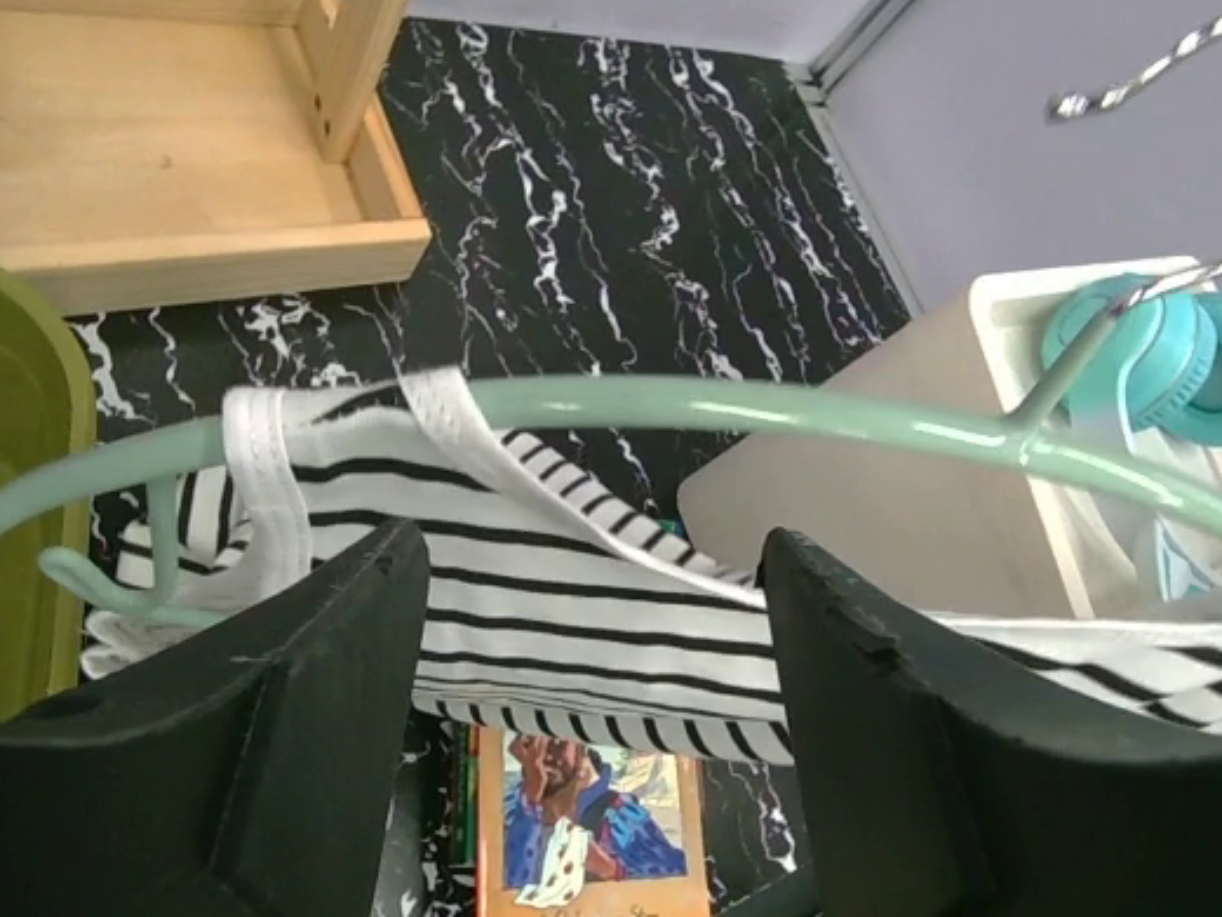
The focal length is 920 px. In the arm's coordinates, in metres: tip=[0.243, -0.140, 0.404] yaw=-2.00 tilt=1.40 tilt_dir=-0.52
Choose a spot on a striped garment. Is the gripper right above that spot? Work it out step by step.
Striped garment: pixel (579, 621)
Going straight down, the gripper lands at: (242, 800)
Gap right in the picture: about 0.026 m
Gap up in the picture: about 0.008 m
Picture right, in the arm's axes = (cos(yaw), sin(yaw)) = (cos(-2.00), sin(-2.00)) = (-0.416, -0.909)
Picture up, in the arm's axes = (-sin(yaw), cos(yaw)) = (0.909, -0.416)
Move = gap right * picture right + gap up * picture up = 0.026 * (-0.416, -0.909) + 0.008 * (0.909, -0.416) = (-0.004, -0.027) m
Target = tip + move = (0.243, -0.140) + (-0.004, -0.027) = (0.239, -0.167) m
Length of the move = sqrt((-0.004)^2 + (-0.027)^2) = 0.027 m
Lined up (within 0.02 m)? 0.027 >= 0.02, so no
